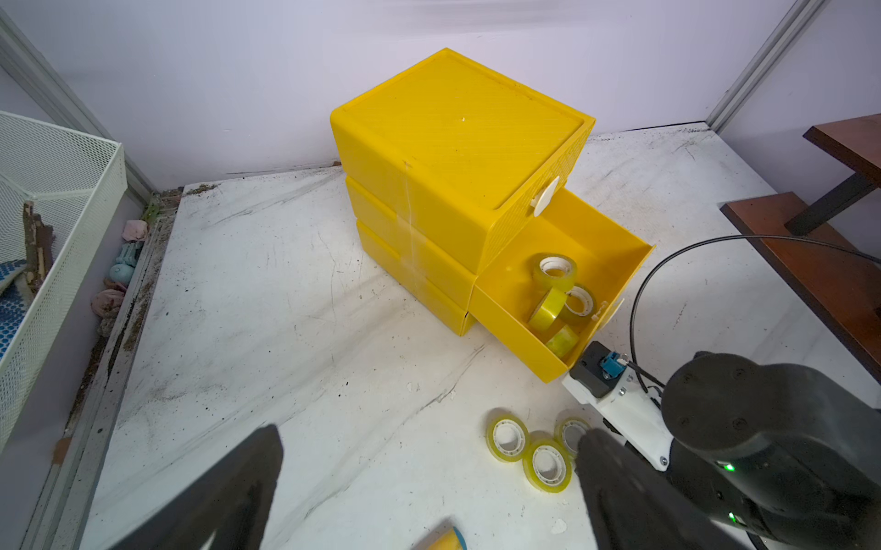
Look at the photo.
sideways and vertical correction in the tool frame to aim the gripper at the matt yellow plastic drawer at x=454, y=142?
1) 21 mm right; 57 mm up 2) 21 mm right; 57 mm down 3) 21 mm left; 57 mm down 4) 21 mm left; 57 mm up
1
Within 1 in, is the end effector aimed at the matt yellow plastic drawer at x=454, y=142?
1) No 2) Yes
1
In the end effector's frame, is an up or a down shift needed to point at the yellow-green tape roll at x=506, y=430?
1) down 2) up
1
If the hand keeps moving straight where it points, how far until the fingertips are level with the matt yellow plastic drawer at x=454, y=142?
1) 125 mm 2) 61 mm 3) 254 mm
3
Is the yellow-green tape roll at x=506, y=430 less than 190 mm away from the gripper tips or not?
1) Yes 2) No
2
